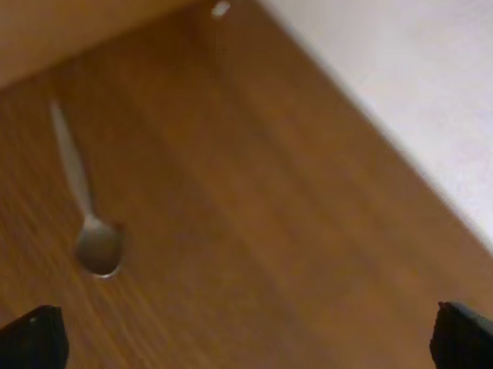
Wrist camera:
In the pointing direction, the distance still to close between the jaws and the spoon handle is 17.7cm.
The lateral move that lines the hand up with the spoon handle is 11.5cm left.
